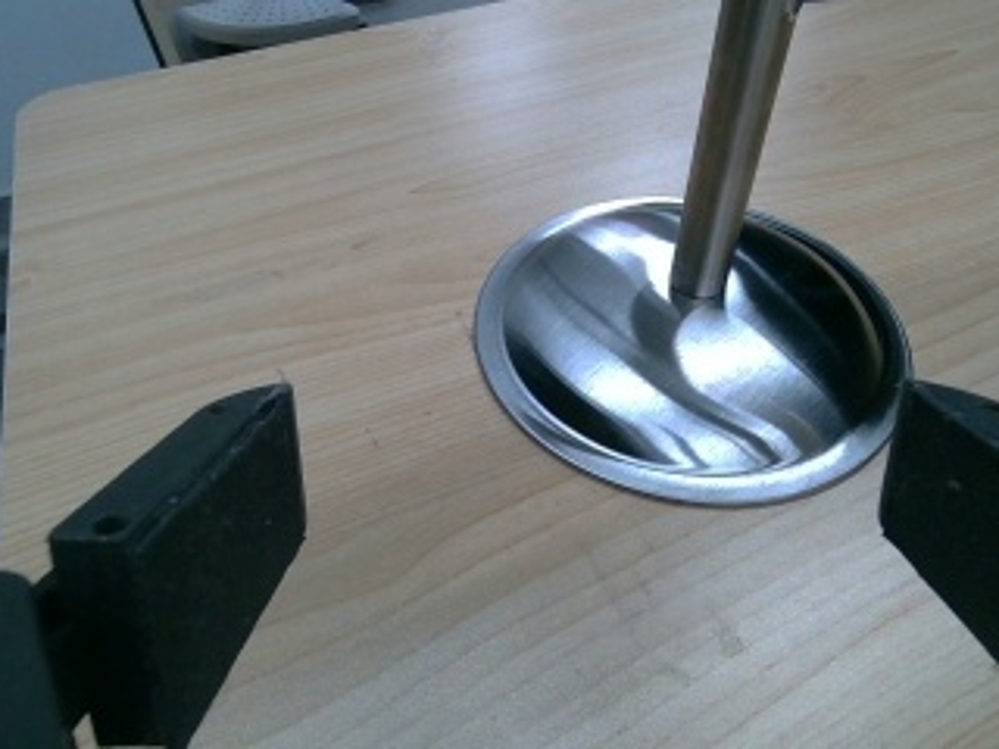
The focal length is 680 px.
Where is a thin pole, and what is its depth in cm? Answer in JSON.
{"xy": [735, 92], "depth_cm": 17.2}
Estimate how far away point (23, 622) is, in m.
0.06
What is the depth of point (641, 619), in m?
0.17
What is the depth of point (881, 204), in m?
0.29
